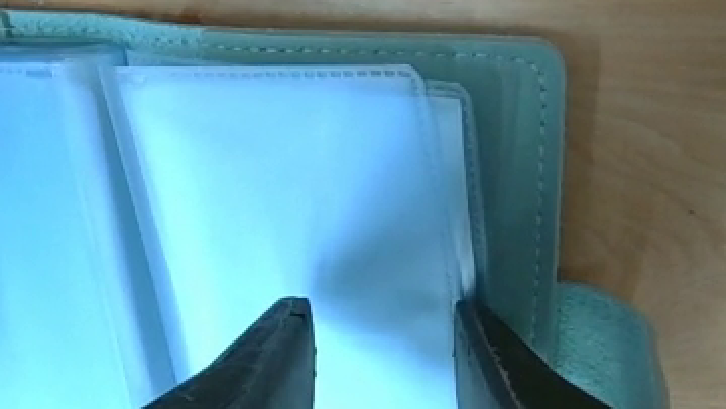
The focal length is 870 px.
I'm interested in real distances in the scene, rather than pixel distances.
Q: How much distance lies between the spot at [61, 160] and the spot at [55, 150], point to point?
A: 0.2 cm
Q: I'd like the distance from the camera to the spot at [440, 79].
Options: 13.7 cm | 28.8 cm | 6.5 cm
A: 13.7 cm
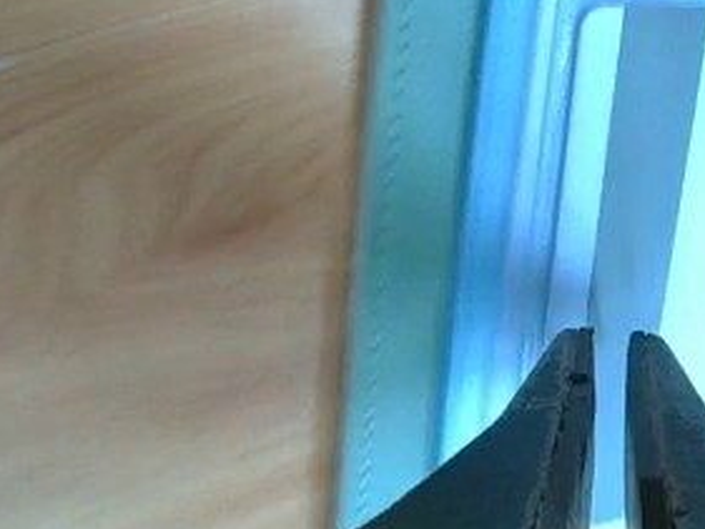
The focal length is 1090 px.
Q: How much distance lies between the spot at [71, 309] and the spot at [623, 144], point to point?
Options: 21.1 cm | 7.2 cm | 36.0 cm | 12.3 cm
A: 7.2 cm
Q: I'd like the distance from the camera to the spot at [116, 13].
Options: 5.8 cm | 8.4 cm | 12.3 cm
A: 12.3 cm
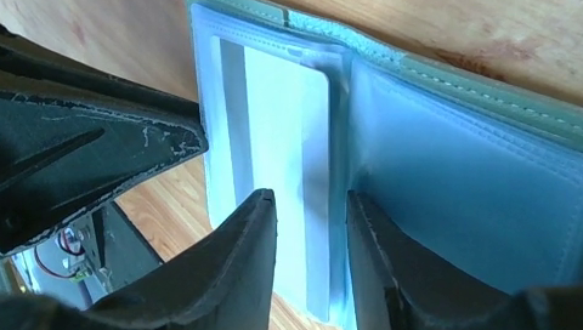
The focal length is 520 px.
Q: How much distance lies between the spot at [50, 142] and the spot at [520, 256], point to point?
Options: 15.4 cm | 33.3 cm | 72.3 cm
A: 15.4 cm
Q: I'd like the distance from the camera to the spot at [50, 142].
Options: 38.1 cm | 8.8 cm | 79.4 cm | 18.3 cm
A: 18.3 cm
